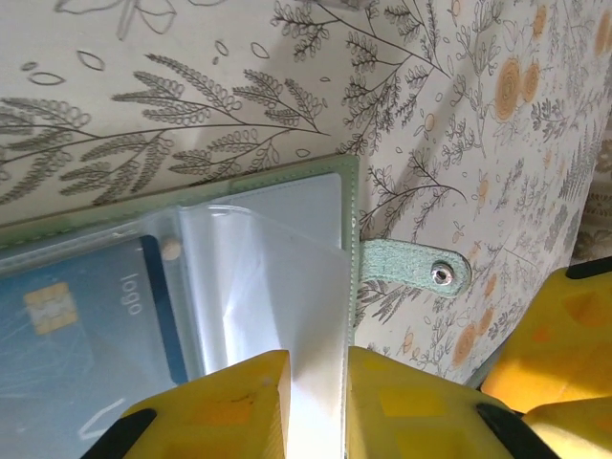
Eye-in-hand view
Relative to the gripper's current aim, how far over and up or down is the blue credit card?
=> 2.2 in left / 0.2 in up
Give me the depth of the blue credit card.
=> approximately 3.6 in
